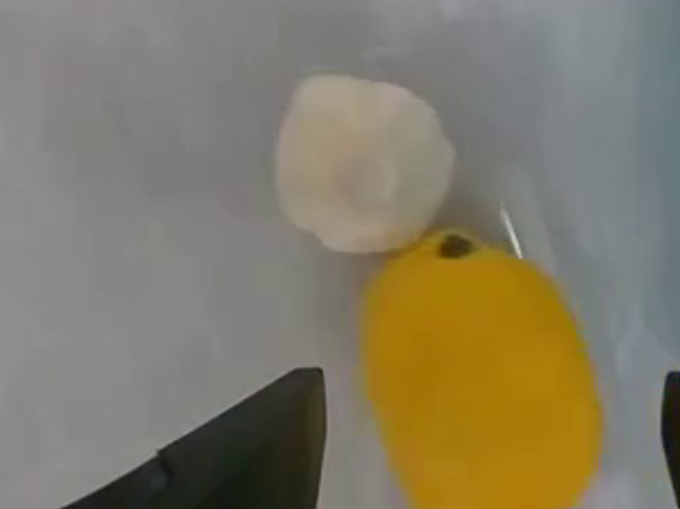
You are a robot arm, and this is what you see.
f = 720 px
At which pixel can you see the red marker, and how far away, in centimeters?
I can't tell, because I don't see any red marker.

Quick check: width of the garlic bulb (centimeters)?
3.4 cm.

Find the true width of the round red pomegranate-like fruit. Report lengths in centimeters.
I can't spot any round red pomegranate-like fruit.

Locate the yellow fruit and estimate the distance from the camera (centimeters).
(479, 390), 12.1 cm

